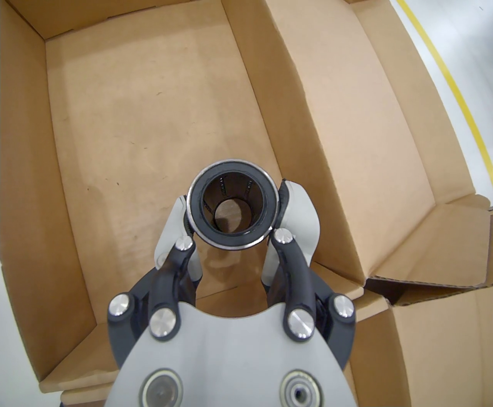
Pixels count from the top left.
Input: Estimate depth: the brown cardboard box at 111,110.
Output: Roughly 6.9 inches
